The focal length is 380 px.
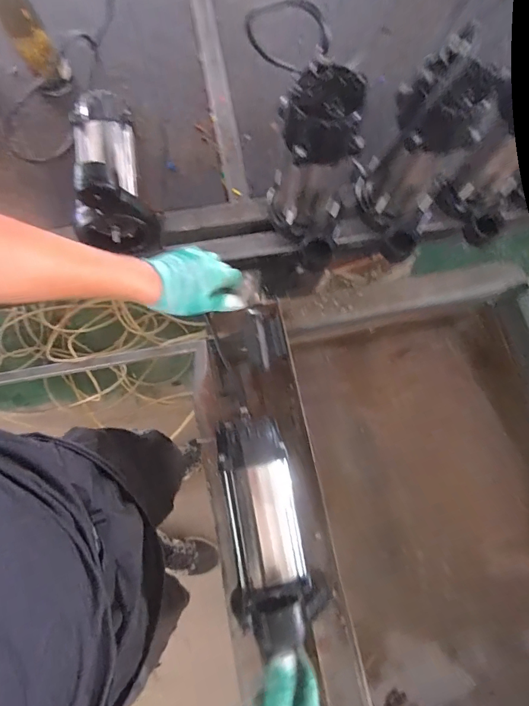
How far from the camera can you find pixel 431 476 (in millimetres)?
747

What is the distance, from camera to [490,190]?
59.6 centimetres

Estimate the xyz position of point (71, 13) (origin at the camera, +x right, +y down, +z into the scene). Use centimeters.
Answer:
(-38.8, -68.2, 76.2)

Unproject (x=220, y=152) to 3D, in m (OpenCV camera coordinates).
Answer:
(-0.077, -0.351, 0.664)

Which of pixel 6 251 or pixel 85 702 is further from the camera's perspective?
pixel 6 251

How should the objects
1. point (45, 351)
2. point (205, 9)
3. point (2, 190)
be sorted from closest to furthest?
point (2, 190) → point (205, 9) → point (45, 351)

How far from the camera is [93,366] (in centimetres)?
118.6

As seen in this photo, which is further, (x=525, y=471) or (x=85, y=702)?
(x=525, y=471)

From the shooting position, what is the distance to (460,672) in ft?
1.958

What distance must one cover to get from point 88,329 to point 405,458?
1.114 meters

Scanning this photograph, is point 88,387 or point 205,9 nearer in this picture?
point 205,9

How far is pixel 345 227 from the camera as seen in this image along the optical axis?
641 millimetres

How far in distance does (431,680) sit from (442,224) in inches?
28.78

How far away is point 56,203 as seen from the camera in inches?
25.93

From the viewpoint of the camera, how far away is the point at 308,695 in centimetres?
41.0

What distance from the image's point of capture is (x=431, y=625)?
0.644 meters

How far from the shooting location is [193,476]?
123.9 cm

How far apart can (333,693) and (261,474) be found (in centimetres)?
30.1

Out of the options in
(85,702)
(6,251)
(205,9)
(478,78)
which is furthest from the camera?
(205,9)

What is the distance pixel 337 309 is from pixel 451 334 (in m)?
0.268

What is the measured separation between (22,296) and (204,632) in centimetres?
119.5

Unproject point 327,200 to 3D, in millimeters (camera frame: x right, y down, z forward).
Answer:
(95, -232, 577)

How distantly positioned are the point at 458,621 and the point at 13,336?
1.498 meters
